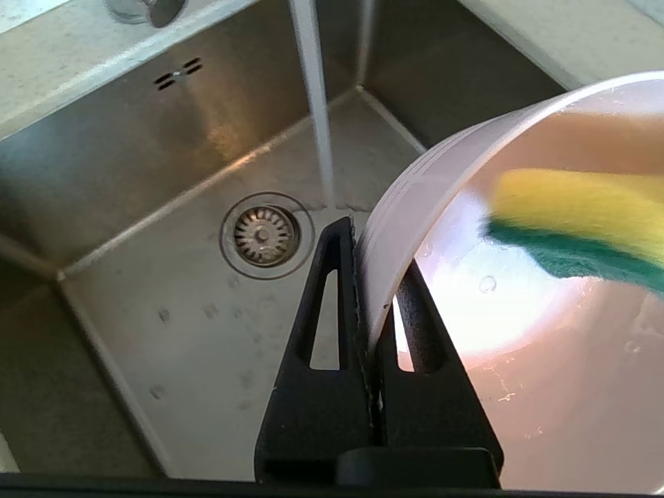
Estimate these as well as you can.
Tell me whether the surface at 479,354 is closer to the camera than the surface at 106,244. yes
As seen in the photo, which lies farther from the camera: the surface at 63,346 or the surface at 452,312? the surface at 63,346
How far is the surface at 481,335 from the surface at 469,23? 0.345 meters
